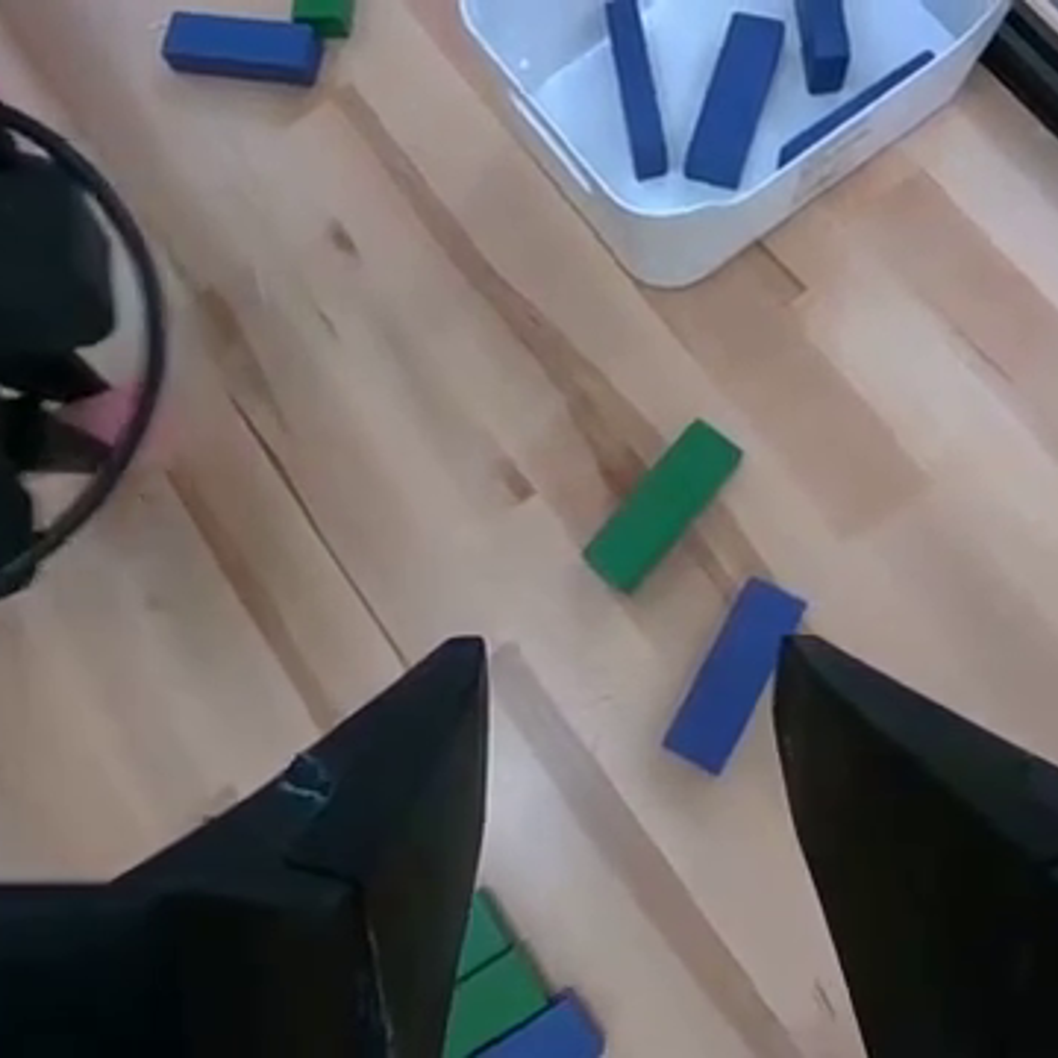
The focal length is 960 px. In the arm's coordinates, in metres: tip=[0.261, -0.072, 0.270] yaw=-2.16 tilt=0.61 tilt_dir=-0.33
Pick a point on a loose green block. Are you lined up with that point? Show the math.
Loose green block: pixel (662, 506)
Spot straight below the gripper: (709, 727)
Gap right in the image ≈ -0.015 m
Gap up in the image ≈ 0.086 m
Image right, in the arm's axes = (cos(yaw), sin(yaw)) = (cos(-2.16), sin(-2.16)) = (-0.556, -0.831)
Image up, in the arm's axes = (-sin(yaw), cos(yaw)) = (0.831, -0.556)
Move = gap right × image right + gap up × image up = -0.015 × (-0.556, -0.831) + 0.086 × (0.831, -0.556) = (0.080, -0.035) m
Target = tip + move = (0.261, -0.072) + (0.080, -0.035) = (0.341, -0.107) m
Distance to move = √(0.080² + (-0.035)²) = 0.087 m
Lined up (within 0.02 m)? 0.087 ≥ 0.02, so no
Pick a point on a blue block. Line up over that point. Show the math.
Blue block: pixel (736, 674)
Spot straight below the gripper: (709, 727)
Gap right in the image ≈ 0.011 m
Gap up in the image ≈ 0.019 m
Image right, in the arm's axes = (cos(yaw), sin(yaw)) = (cos(-2.16), sin(-2.16)) = (-0.556, -0.831)
Image up, in the arm's axes = (-sin(yaw), cos(yaw)) = (0.831, -0.556)
Move = gap right × image right + gap up × image up = 0.011 × (-0.556, -0.831) + 0.019 × (0.831, -0.556) = (0.010, -0.020) m
Target = tip + move = (0.261, -0.072) + (0.010, -0.020) = (0.271, -0.092) m
Distance to move = √(0.010² + (-0.020)²) = 0.022 m
Lined up before the move (within 0.02 m)? 0.022 ≥ 0.02, so no
